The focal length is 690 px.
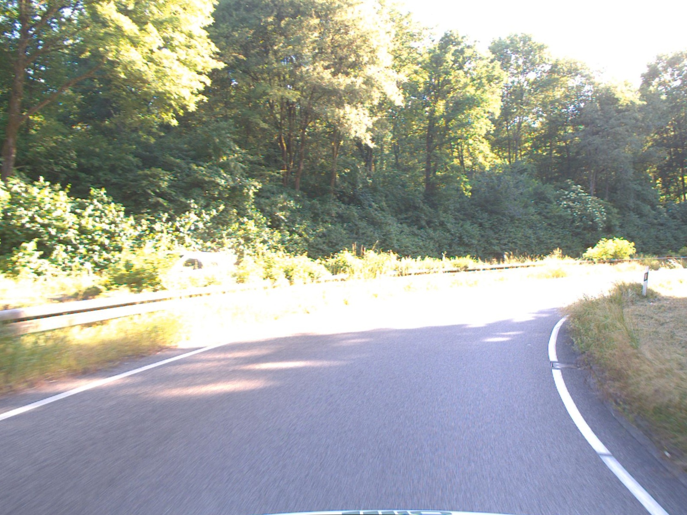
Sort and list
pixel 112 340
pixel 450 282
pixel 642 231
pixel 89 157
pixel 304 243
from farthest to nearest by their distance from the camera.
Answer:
pixel 642 231 → pixel 304 243 → pixel 89 157 → pixel 450 282 → pixel 112 340

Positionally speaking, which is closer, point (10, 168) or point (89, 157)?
point (10, 168)

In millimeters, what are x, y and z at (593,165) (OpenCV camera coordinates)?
(23779, -8395, 65302)

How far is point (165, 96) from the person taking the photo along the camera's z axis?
29539 millimetres

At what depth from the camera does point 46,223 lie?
25.3 meters

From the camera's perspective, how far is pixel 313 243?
38.6 meters

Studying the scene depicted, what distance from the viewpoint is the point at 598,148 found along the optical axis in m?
65.5

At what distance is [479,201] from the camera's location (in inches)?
2117

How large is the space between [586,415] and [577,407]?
0.76 feet

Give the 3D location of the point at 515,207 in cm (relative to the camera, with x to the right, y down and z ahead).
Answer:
(1376, -377, 5506)

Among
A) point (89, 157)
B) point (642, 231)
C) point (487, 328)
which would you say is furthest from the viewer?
point (642, 231)

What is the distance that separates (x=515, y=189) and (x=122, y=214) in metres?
34.0

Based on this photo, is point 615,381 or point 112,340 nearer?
point 615,381

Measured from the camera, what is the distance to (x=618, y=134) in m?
62.9

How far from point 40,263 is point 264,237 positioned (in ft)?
41.4

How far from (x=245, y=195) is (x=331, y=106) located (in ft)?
26.0

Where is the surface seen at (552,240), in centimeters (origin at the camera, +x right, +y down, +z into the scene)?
(1738, -132, 5725)

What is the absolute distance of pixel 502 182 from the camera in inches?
2177

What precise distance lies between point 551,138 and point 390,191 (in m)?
27.2

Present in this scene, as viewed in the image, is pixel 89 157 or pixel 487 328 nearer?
pixel 487 328

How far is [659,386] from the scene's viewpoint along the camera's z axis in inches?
248

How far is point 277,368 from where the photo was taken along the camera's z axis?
9.06 metres

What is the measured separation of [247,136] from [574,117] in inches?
1371
